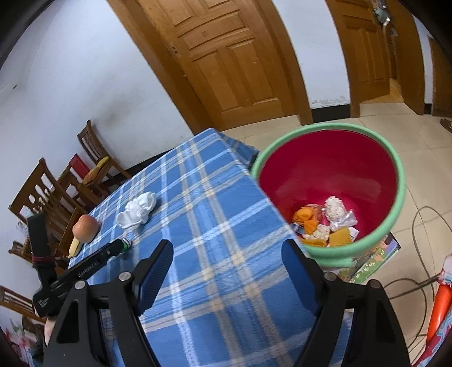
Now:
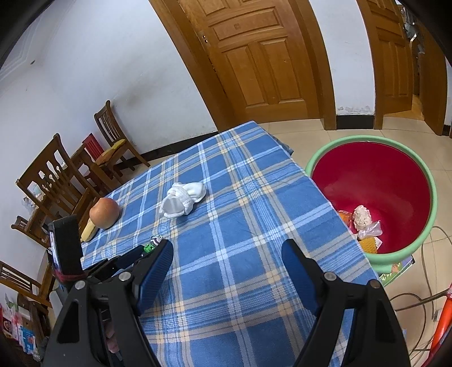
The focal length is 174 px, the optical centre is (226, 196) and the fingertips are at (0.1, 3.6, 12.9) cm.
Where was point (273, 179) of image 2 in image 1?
[216, 182]
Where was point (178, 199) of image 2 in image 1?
[131, 211]
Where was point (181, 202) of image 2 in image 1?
[135, 213]
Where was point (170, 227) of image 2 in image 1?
[134, 236]
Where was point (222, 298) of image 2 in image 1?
[167, 294]
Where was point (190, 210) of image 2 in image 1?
[146, 220]
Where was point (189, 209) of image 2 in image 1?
[145, 218]
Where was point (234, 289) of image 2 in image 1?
[177, 286]
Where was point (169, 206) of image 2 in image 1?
[122, 219]
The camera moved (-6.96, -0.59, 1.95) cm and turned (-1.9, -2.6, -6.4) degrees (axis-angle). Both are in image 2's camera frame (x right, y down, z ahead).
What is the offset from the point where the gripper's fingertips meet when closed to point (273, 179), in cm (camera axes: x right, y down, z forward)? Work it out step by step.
In image 1: (216, 182)
Lens distortion: small
Without the rotation = (216, 182) rotated by (1.9, 2.6, 6.4) degrees = (226, 176)
Shift in x = 226 - 273 = -47 px
Pixels from centre = 226 - 226 = 0 px
Depth = (focal length * move right - pixels from centre * move ahead) / shift = (174 * (-6.96) - 0 * 1.95) / (-47) = (-1211.04 - 0) / (-47) = -1211.04 / (-47) = 25.8 cm
Right of the camera ~ 7.1 cm
Down from the camera ~ -2.6 cm
From the fingertips = (right, down, depth) - fingertips = (7.1, -2.6, 25.8) - (0.1, 3.6, 12.9) = (7.0, -6.2, 12.9) cm
Between the fingers? no
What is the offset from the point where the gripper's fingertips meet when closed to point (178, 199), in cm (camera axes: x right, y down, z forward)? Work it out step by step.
In image 1: (131, 211)
Lens distortion: too large to triangulate
Depth by eye ~ 24.2 cm
Right of the camera ~ -6.9 cm
Down from the camera ~ 0.4 cm
From the fingertips = (right, down, depth) - fingertips = (-6.9, 0.4, 24.2) - (0.1, 3.6, 12.9) = (-7.0, -3.2, 11.3) cm
Between the fingers? no
